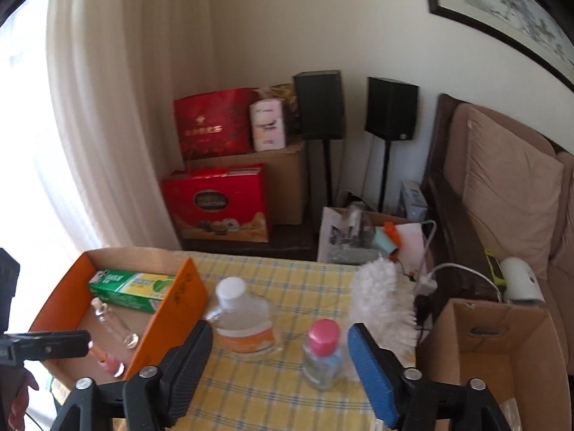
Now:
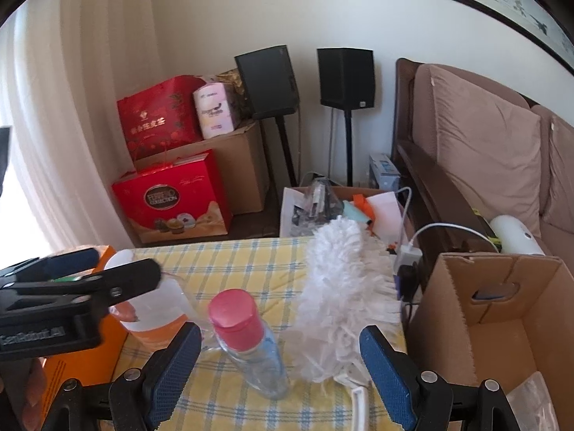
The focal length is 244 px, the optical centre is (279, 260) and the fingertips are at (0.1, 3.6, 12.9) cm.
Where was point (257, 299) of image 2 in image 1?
[310, 314]
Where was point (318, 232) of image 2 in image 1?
[364, 269]
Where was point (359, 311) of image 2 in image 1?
[390, 335]
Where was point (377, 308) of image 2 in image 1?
[402, 334]
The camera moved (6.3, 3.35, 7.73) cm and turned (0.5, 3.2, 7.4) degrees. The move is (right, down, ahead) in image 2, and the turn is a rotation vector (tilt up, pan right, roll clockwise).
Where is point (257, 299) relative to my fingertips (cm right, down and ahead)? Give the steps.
Same point in image 1: (310, 314)
Lens distortion: small
Corrected for the turn = (310, 314) rotated by (-0.5, -3.2, -7.4) degrees = (303, 312)
Shift in x = 303 - 257 = 46 px
Pixels from centre = 303 - 279 = 24 px
Depth = (focal length * move right - pixels from centre * move ahead) / shift = (244 * 6.3 - 24 * 7.73) / 46 = (1537.2 - 185.52) / 46 = 1351.68 / 46 = 29.4 cm
Right of the camera = (x - centre x) * depth / focal length = (257 - 279) * 29.4 / 244 = -2.7 cm
Down from the camera = (y - centre y) * depth / focal length = (299 - 260) * 29.4 / 244 = 4.7 cm
Offset = (right, down, depth) - fingertips = (-2.7, 4.7, 29.4) - (0.1, 3.6, 12.9) = (-2.8, 1.1, 16.5) cm
Between the fingers? no
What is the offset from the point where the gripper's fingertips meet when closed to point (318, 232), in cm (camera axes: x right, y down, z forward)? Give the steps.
Same point in image 1: (364, 269)
Lens distortion: too large to triangulate
Depth ≈ 28.2 cm
Right of the camera = (x - centre x) * depth / focal length = (318 - 279) * 28.2 / 244 = 4.5 cm
Down from the camera = (y - centre y) * depth / focal length = (232 - 260) * 28.2 / 244 = -3.2 cm
Offset = (right, down, depth) - fingertips = (4.5, -3.2, 28.2) - (0.1, 3.6, 12.9) = (4.4, -6.8, 15.3) cm
Between the fingers? no
